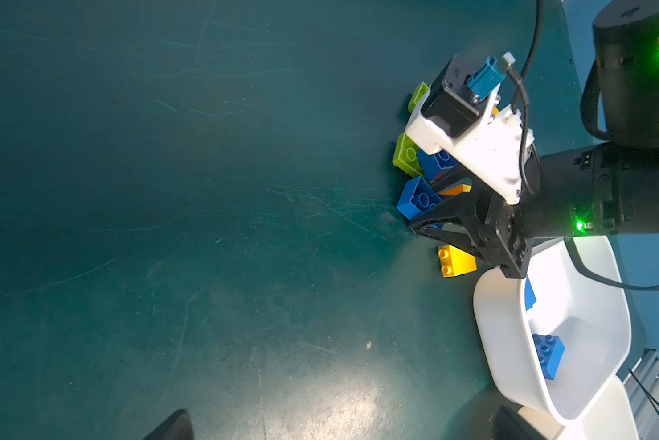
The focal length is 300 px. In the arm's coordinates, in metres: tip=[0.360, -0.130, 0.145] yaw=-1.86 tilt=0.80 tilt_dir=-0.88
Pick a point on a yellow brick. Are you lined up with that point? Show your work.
Yellow brick: pixel (456, 261)
Spot straight below the gripper: (242, 356)
Error right in the picture ~ 0.209 m
Error up in the picture ~ 0.072 m
Picture right, in the arm's axes = (cos(yaw), sin(yaw)) = (cos(-1.86), sin(-1.86)) = (-0.285, -0.958)
Picture up, in the arm's axes = (-sin(yaw), cos(yaw)) = (0.958, -0.285)
Move = error right * picture right + error up * picture up = 0.209 * (-0.285, -0.958) + 0.072 * (0.958, -0.285) = (0.009, -0.221) m
New position = tip + move = (0.360, -0.130) + (0.009, -0.221) = (0.369, -0.351) m
Distance to move = sqrt(0.009**2 + (-0.221)**2) = 0.221 m
Lined up (within 0.02 m)? 0.221 >= 0.02, so no
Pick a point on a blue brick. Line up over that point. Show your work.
Blue brick: pixel (417, 200)
Spot straight below the gripper: (242, 356)
Error right in the picture ~ 0.154 m
Error up in the picture ~ 0.123 m
Picture right, in the arm's axes = (cos(yaw), sin(yaw)) = (cos(-1.86), sin(-1.86)) = (-0.285, -0.958)
Picture up, in the arm's axes = (-sin(yaw), cos(yaw)) = (0.958, -0.285)
Move = error right * picture right + error up * picture up = 0.154 * (-0.285, -0.958) + 0.123 * (0.958, -0.285) = (0.074, -0.183) m
New position = tip + move = (0.360, -0.130) + (0.074, -0.183) = (0.434, -0.313) m
Distance to move = sqrt(0.074**2 + (-0.183)**2) = 0.197 m
Lined up already (within 0.02 m)? 0.197 >= 0.02, so no
